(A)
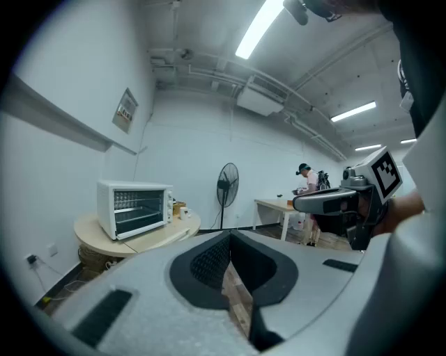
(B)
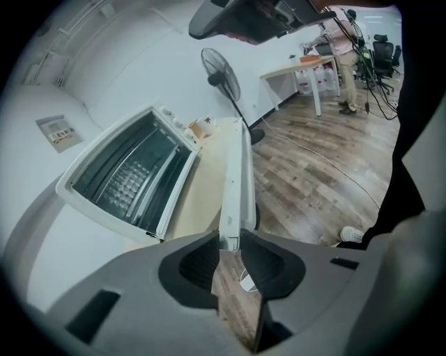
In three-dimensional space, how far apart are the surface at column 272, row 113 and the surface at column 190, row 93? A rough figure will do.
roughly 160 cm
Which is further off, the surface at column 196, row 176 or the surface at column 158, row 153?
the surface at column 158, row 153
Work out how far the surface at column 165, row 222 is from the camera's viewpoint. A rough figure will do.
roughly 23 cm
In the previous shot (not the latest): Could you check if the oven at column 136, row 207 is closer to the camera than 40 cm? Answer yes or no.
no
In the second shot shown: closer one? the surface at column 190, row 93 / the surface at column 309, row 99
the surface at column 190, row 93
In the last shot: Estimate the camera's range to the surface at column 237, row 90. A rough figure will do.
roughly 126 cm
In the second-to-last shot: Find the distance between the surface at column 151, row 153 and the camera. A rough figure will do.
roughly 175 cm
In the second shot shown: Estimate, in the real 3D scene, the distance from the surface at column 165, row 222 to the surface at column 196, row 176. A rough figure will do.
roughly 16 cm
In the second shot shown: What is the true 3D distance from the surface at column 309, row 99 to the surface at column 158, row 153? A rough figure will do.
roughly 272 cm
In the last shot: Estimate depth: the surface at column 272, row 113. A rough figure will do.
roughly 186 cm
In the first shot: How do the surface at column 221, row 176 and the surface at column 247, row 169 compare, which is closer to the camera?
the surface at column 221, row 176
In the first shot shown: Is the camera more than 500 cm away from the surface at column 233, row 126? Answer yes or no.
no
